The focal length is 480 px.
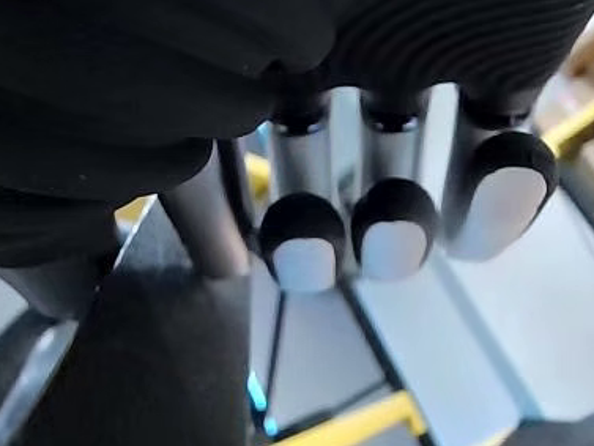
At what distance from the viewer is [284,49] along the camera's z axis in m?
0.065

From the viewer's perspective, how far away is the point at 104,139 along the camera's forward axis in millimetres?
64

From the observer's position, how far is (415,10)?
0.072 meters

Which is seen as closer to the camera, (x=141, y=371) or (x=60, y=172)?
(x=60, y=172)

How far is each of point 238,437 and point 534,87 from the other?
0.104 m

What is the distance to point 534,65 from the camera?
83mm

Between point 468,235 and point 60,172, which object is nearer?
point 60,172

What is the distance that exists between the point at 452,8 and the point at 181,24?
0.130 feet

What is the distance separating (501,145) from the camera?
0.318 ft

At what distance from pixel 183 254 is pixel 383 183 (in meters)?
0.051

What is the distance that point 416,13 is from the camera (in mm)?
73

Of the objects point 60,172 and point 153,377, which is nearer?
point 60,172

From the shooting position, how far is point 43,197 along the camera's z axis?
74mm

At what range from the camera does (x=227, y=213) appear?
0.115 meters

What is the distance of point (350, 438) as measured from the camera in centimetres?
90.0

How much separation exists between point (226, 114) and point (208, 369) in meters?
0.070

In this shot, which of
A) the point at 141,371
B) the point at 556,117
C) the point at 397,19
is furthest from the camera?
the point at 556,117

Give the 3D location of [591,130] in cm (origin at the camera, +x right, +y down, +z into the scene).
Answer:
(85.6, -26.6, 137.6)

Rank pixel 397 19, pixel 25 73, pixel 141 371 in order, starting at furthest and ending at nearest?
pixel 141 371 > pixel 397 19 > pixel 25 73

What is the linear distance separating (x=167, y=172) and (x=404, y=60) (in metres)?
0.044

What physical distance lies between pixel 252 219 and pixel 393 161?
0.039 m

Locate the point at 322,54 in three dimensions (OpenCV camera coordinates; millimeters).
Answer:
(4, -24, 71)

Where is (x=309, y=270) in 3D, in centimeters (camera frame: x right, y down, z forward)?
(0.3, 1.2, 11.4)
